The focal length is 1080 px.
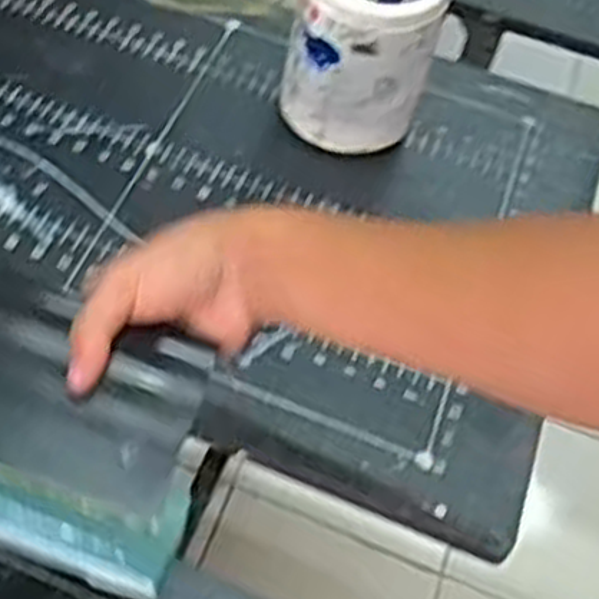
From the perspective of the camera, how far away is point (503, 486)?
2.205 ft

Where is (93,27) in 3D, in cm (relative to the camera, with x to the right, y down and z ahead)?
(-17.1, -22.7, 87.4)

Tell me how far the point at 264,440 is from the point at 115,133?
27.5 centimetres

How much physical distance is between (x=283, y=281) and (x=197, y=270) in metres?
0.043

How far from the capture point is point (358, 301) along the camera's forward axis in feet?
1.733

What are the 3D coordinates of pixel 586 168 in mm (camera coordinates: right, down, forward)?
(220, -103, 856)

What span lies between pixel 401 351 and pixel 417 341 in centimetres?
1.3

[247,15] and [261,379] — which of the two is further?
[247,15]

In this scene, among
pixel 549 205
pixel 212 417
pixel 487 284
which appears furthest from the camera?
pixel 549 205

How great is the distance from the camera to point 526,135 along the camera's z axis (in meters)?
0.864

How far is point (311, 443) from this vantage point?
2.202 feet

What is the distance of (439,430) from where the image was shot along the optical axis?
68.6 centimetres

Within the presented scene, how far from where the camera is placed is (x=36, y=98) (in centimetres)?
81.1

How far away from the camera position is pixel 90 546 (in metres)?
0.514

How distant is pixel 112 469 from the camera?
20.76 inches

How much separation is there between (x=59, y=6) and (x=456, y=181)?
36.0 cm

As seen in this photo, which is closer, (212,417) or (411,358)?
(411,358)

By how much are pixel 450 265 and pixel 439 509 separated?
205 millimetres

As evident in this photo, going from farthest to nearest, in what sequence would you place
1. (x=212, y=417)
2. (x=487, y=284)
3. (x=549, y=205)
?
(x=549, y=205), (x=212, y=417), (x=487, y=284)

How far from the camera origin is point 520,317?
482 millimetres

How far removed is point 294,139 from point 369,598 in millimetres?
932

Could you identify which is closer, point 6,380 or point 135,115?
point 6,380

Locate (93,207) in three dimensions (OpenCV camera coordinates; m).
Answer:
(-0.146, -0.065, 0.754)
